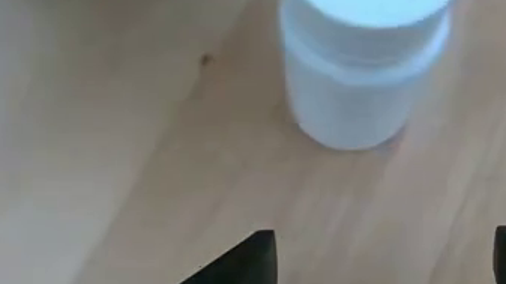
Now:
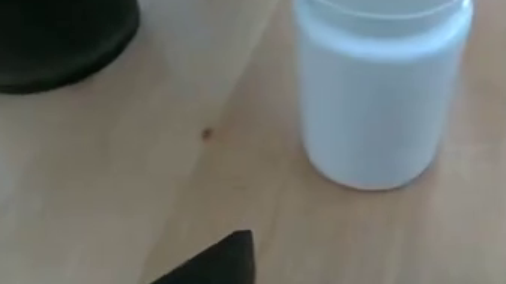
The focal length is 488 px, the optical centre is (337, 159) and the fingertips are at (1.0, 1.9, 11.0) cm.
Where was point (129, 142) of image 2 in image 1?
[135, 56]
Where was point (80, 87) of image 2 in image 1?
out of view
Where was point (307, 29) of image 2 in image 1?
[288, 41]
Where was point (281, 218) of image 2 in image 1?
[256, 162]
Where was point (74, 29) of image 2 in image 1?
out of view
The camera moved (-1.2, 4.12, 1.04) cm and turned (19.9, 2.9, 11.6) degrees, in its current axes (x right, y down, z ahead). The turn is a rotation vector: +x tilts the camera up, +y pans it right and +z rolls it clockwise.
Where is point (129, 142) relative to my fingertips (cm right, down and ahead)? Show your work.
Match in image 1: (135, 56)
Lens distortion: small
With the camera's turn undone = (135, 56) rotated by (-19.9, -2.9, -11.6) degrees = (105, 272)
Parallax in y = 272 - 142 = 130 px
Pixels from centre = 272 - 159 = 113 px
Depth = (focal length · move down - pixels from centre · move ahead) / parallax = (488 · 4.12 - 113 · 1.04) / 130 = (2010.56 - 117.52) / 130 = 1893.04 / 130 = 14.6 cm
Right of the camera = (x - centre x) · depth / focal length = (129 - 337) · 14.6 / 488 = -6.2 cm
Down from the camera = (y - centre y) · depth / focal length = (142 - 159) · 14.6 / 488 = -0.5 cm
Offset = (right, down, depth) - fingertips = (-6.2, -0.5, 14.6) - (1.0, 1.9, 11.0) = (-7.2, -2.4, 3.6) cm
Would the fingertips close on that exact spot? no
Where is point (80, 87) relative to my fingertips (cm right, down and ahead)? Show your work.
Match in image 1: out of view, so can't triangulate
Estimated depth ≈ 16.0 cm
Right of the camera = (x - centre x) · depth / focal length = (80 - 337) · 16.0 / 488 = -8.4 cm
Down from the camera = (y - centre y) · depth / focal length = (87 - 159) · 16.0 / 488 = -2.4 cm
Offset = (right, down, depth) - fingertips = (-8.4, -2.4, 16.0) - (1.0, 1.9, 11.0) = (-9.4, -4.3, 5.0) cm
Would the fingertips close on that exact spot? no
